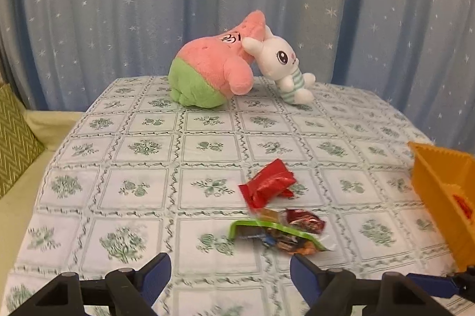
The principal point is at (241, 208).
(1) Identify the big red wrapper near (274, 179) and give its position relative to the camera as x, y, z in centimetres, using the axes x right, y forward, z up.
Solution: (5.0, 30.1, 1.8)
